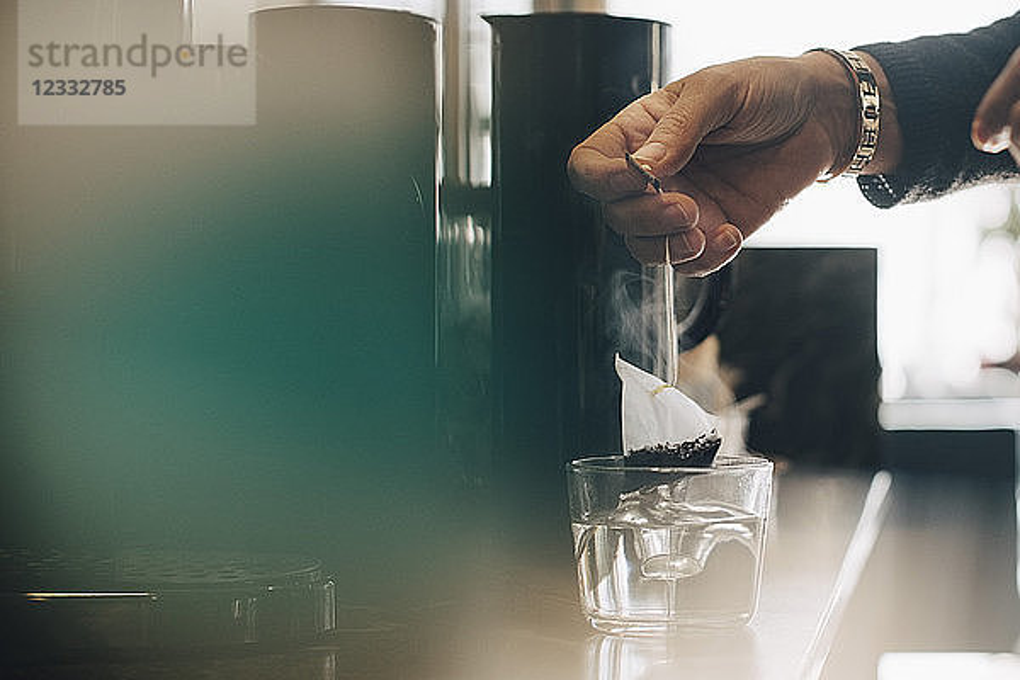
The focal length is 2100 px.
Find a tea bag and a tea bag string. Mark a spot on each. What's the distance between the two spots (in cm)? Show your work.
Tea bag: pixel (663, 422), depth ≈ 87.4 cm
Tea bag string: pixel (663, 286), depth ≈ 94.7 cm
Gap in the image plane ≈ 5.9 cm
Depth gap = 94.7 - 87.4 = 7.3 cm
Straight-line distance = √(gap in the image plane² + depth gap²) = √(5.9² + 7.3²) = 9.4 cm
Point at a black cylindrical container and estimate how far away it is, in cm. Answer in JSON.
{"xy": [556, 235], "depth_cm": 93.5}
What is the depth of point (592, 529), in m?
0.881
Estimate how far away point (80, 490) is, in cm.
86.9
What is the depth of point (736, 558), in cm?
88.1
